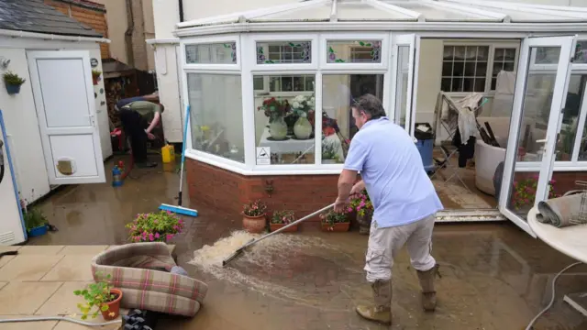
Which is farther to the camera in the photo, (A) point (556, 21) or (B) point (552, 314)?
(A) point (556, 21)

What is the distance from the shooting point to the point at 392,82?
17.3 ft

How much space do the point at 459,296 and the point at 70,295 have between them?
11.7 ft

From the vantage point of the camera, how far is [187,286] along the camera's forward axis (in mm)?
3598

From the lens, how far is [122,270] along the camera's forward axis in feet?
10.9

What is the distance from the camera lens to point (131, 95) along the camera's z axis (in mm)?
12883

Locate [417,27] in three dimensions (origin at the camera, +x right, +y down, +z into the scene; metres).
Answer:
(1.52, -1.67, 5.06)

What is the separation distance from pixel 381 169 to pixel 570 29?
3719mm

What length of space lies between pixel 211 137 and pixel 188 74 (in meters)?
1.00

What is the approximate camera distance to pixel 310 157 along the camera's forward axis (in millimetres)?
5621

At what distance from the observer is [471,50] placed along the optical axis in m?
9.42

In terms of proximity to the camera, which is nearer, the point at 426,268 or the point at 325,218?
the point at 426,268

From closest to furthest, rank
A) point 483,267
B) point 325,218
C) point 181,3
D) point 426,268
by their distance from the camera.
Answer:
1. point 426,268
2. point 483,267
3. point 325,218
4. point 181,3

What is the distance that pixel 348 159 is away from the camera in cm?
339

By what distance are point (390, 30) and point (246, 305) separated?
142 inches

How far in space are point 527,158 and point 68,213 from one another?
6639mm

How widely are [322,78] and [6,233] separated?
14.2 ft

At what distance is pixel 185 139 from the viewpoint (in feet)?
21.5

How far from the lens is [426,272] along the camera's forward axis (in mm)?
3740

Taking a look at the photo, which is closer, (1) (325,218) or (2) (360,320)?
(2) (360,320)

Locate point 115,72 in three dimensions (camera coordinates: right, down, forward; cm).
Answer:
(-485, -251, 1128)

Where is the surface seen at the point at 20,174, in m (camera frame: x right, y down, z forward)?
(-4.09, 0.14, 6.21)

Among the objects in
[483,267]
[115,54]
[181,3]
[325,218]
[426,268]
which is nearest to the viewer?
[426,268]
